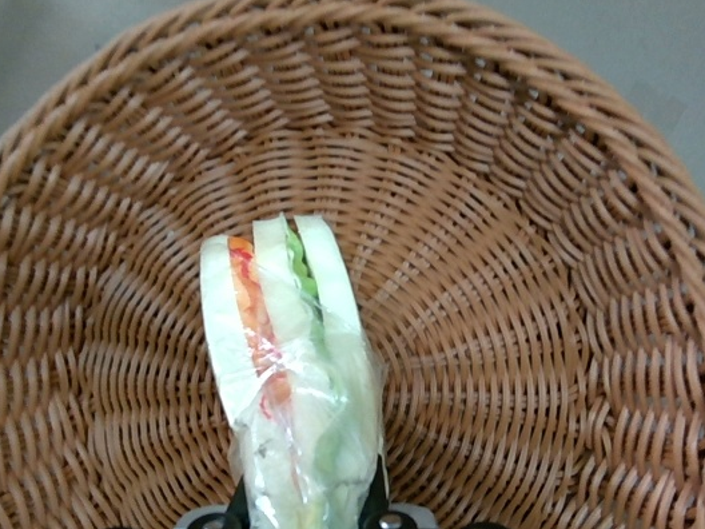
### Do you have the sandwich in sight? True or false?
true

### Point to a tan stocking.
I can't find the tan stocking in this picture.

